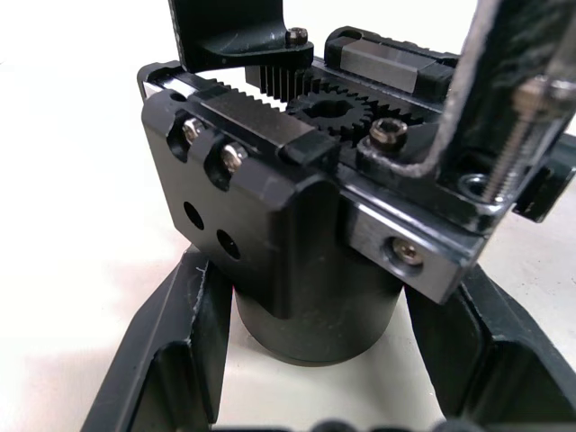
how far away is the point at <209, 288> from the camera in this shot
about 2.7in
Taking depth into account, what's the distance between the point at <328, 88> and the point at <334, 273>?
about 1.5in
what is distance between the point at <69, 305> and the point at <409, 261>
about 3.7in
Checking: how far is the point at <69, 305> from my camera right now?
about 3.9in
